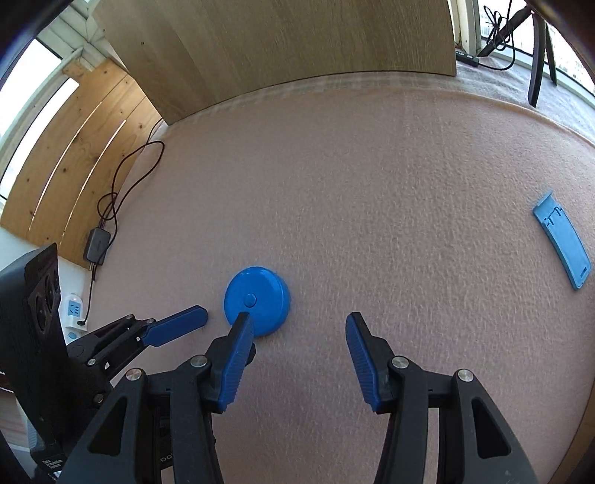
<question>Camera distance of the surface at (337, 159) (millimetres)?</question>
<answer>Approximately 181 millimetres</answer>
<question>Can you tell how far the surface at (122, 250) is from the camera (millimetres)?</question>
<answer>Approximately 288 millimetres</answer>
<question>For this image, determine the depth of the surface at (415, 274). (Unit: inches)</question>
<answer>Approximately 5.2 inches</answer>
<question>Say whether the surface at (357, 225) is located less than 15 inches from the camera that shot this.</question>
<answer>Yes</answer>
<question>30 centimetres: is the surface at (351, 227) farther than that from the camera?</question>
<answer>No</answer>
